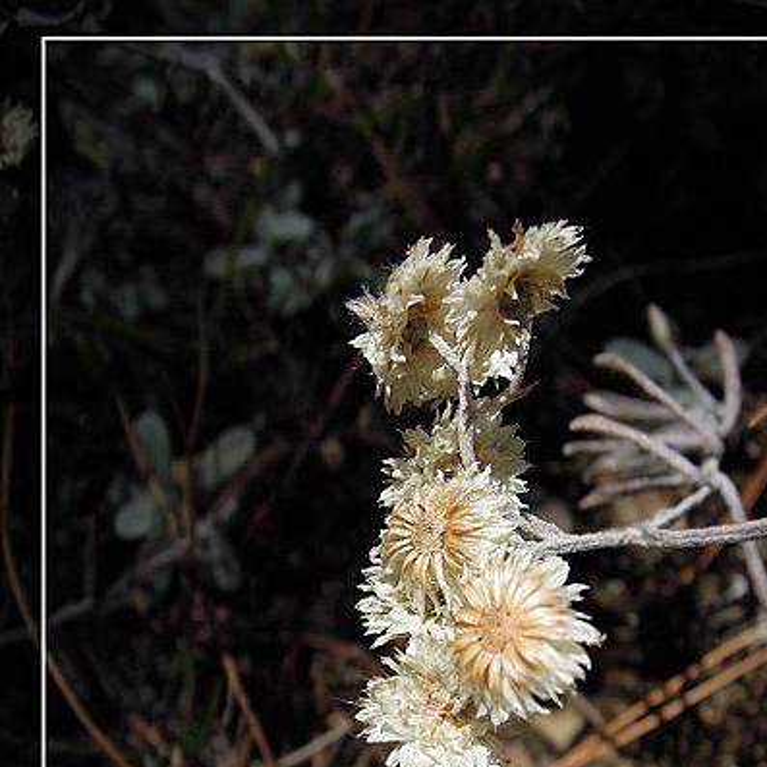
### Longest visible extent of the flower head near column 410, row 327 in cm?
My estimate is 1.1 cm.

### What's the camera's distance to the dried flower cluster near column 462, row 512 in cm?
10.7 cm or so.

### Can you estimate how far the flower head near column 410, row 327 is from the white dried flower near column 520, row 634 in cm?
It comes to 2.2 cm.

